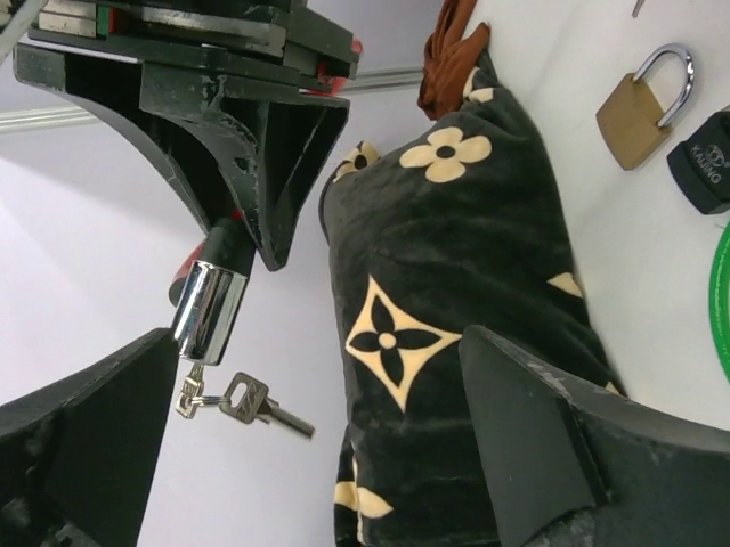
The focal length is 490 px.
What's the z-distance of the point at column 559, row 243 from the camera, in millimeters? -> That's 567 millimeters.
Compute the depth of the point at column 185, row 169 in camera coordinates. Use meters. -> The depth is 0.179 meters.
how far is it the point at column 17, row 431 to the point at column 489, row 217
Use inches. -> About 21.4 inches, straight-line.
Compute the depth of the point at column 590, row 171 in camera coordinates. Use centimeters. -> Approximately 52.2 centimeters.
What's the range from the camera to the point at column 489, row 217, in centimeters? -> It's about 57.2 centimeters away.
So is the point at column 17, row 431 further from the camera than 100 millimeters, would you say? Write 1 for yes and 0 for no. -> 0
